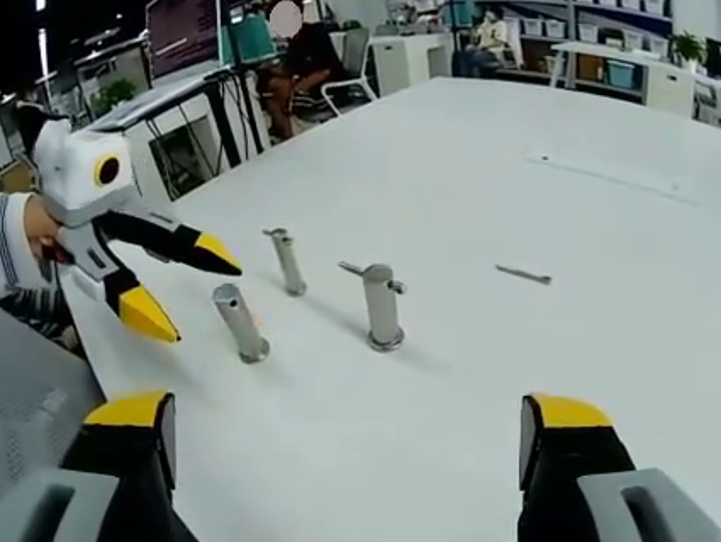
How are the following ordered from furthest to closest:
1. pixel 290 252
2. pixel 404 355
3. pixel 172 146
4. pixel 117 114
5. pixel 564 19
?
pixel 564 19
pixel 172 146
pixel 117 114
pixel 290 252
pixel 404 355

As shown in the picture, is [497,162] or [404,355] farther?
[497,162]

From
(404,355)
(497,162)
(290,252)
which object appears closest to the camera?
(404,355)

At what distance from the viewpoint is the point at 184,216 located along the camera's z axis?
1.578 feet

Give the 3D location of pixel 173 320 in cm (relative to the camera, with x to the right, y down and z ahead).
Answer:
(-17.5, 5.0, 30.8)

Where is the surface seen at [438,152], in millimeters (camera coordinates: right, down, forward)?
(124, -182, 531)

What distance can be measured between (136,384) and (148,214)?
14.8cm

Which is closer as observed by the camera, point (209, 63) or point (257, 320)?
point (257, 320)

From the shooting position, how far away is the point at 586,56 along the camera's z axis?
3385 mm

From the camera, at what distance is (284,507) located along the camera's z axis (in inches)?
6.76

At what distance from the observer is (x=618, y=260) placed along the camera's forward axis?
28.4 centimetres

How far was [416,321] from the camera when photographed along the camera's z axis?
274mm

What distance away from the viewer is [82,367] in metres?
0.269

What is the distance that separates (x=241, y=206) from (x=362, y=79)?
6.264ft

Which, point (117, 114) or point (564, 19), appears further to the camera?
point (564, 19)

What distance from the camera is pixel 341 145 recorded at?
2.010 ft

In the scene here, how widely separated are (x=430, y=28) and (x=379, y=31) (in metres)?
1.317

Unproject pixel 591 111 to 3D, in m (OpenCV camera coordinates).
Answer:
(0.548, -0.351, 0.652)

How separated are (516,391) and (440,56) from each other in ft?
13.276

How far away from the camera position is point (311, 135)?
27.04 inches

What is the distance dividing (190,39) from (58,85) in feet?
14.556

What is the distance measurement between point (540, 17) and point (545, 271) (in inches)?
205.09

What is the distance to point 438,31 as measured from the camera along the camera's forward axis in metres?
3.518
